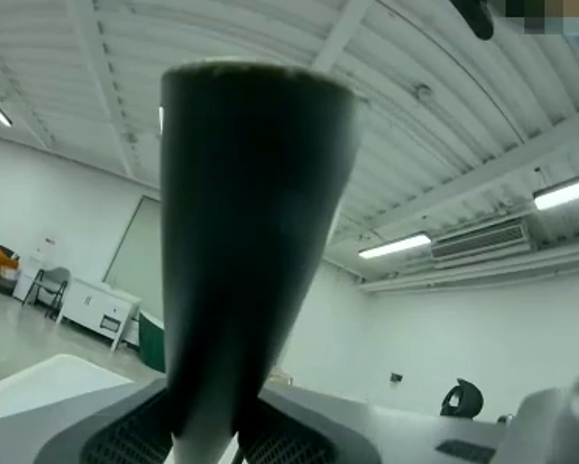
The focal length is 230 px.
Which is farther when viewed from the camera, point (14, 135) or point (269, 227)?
point (14, 135)

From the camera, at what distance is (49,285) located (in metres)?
2.320

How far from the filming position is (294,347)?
4.092m

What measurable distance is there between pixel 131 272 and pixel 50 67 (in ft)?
10.649

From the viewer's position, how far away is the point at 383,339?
4.359 metres

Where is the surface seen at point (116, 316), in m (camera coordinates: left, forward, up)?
(2.332, 2.507, -1.156)

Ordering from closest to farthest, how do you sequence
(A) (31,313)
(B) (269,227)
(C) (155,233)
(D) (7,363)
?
1. (B) (269,227)
2. (D) (7,363)
3. (A) (31,313)
4. (C) (155,233)

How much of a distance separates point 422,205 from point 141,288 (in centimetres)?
414.3

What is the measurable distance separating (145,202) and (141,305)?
1898mm

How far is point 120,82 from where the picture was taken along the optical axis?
1953mm

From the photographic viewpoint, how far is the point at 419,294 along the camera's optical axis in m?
4.249

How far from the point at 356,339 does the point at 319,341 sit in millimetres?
901

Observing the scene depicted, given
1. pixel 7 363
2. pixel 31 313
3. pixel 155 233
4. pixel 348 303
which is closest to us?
pixel 7 363

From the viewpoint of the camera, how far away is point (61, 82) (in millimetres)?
1793

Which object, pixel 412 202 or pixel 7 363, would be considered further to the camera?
pixel 412 202

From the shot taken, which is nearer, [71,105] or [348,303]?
[71,105]

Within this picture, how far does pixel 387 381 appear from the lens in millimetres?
3714

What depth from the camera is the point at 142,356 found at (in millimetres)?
2527

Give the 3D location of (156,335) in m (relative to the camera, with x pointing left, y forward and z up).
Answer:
(1.728, 2.630, -1.402)

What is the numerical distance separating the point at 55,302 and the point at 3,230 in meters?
1.808

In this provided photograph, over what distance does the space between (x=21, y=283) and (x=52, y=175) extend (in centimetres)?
210.3

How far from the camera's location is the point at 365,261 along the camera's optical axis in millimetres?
4748

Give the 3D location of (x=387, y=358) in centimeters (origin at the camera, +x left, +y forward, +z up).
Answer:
(-188.3, 401.5, -215.9)
